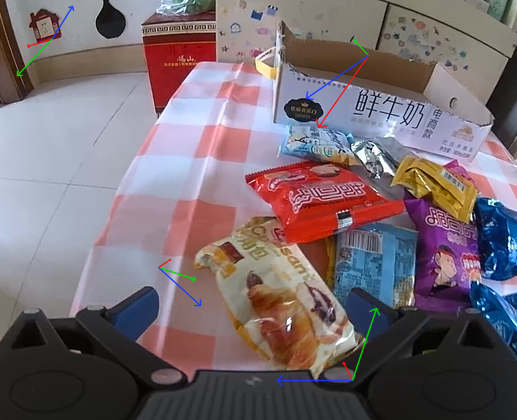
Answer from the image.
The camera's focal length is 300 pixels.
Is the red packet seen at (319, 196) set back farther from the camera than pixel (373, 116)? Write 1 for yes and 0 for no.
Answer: 0
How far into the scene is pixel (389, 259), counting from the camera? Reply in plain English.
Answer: The distance between the lens and pixel (389, 259) is 19.9 centimetres.
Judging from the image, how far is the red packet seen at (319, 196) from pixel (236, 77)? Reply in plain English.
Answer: The real-world distance between the red packet seen at (319, 196) and pixel (236, 77) is approximately 28.3 centimetres.
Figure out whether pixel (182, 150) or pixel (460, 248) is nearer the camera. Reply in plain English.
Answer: In this photo, of pixel (460, 248) and pixel (182, 150), the one closer to the camera is pixel (460, 248).
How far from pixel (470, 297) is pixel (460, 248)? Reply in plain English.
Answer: Pixel (460, 248) and pixel (470, 297) sit about 4.3 centimetres from each other.
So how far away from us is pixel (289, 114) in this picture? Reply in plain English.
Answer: The distance between the lens and pixel (289, 114) is 31.2 centimetres.
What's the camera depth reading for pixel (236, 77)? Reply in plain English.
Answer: Pixel (236, 77) lies at roughly 40.6 centimetres from the camera.
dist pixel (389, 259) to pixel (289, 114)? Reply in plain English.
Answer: The distance of pixel (389, 259) from pixel (289, 114) is about 19.2 centimetres.
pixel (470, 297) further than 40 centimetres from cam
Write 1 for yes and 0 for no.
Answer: 0
